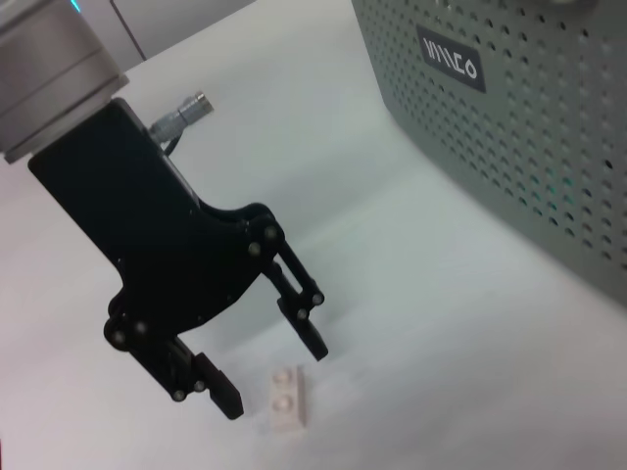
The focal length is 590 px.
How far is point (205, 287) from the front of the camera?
0.24m

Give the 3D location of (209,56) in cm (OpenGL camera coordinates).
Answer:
(-12.2, 20.1, -66.0)

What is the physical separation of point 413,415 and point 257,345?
104 millimetres

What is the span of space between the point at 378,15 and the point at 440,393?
0.712 feet

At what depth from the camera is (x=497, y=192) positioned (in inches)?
12.69

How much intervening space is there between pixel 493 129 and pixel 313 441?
6.80 inches

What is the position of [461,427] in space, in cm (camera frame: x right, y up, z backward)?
(6.3, -8.4, -26.6)

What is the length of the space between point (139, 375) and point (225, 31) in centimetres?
46.6

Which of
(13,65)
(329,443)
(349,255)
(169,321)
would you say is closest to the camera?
(13,65)

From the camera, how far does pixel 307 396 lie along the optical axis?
0.30m

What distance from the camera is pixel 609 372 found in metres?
0.26

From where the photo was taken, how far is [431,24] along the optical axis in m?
0.28

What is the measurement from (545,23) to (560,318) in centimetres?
14.3

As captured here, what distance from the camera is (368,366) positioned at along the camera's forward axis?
30.5cm

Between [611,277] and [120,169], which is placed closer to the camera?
[120,169]

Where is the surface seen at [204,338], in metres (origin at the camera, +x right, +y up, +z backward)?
(-0.069, -0.061, -0.358)

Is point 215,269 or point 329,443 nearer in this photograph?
point 215,269

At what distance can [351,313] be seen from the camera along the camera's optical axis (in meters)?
0.33

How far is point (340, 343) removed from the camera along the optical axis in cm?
32.1

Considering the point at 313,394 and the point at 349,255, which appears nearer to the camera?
the point at 313,394

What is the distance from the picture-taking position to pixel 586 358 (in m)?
0.27

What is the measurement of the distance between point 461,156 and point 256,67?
1.050 feet

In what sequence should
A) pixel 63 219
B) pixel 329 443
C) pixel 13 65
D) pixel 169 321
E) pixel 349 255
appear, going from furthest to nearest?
pixel 63 219 → pixel 349 255 → pixel 329 443 → pixel 169 321 → pixel 13 65
